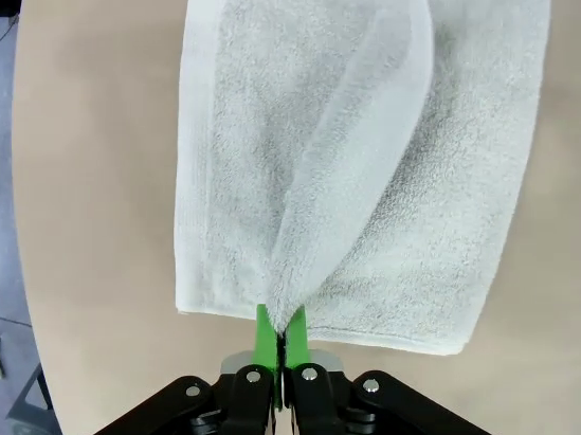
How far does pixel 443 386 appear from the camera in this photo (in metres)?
0.223

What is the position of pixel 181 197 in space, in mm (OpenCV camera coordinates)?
(-58, -11, 199)

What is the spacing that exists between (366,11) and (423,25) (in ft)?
0.094

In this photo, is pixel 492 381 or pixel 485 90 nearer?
pixel 485 90

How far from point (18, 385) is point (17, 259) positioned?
78.3cm

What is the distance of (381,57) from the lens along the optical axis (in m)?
0.166

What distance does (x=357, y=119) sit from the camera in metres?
0.162

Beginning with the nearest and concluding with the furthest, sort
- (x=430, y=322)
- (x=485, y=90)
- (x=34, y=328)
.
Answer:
1. (x=485, y=90)
2. (x=430, y=322)
3. (x=34, y=328)

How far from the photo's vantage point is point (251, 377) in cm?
10.3

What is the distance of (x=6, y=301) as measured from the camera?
51.53 inches

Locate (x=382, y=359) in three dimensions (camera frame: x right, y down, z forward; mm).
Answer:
(56, 86, 219)

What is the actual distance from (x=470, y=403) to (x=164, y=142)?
25.9 centimetres

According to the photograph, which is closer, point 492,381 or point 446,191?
point 446,191

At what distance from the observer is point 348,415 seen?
95 mm

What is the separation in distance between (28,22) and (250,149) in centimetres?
16.8

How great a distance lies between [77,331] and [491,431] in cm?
31.5

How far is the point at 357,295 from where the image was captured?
206 millimetres

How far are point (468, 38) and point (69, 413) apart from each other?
1.274 feet

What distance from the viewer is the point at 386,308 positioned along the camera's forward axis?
20.8cm

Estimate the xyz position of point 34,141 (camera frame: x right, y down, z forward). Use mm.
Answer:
(-158, -48, 197)

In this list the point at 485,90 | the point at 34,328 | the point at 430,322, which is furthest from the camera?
the point at 34,328

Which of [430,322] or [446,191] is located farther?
[430,322]

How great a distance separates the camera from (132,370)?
0.236 metres
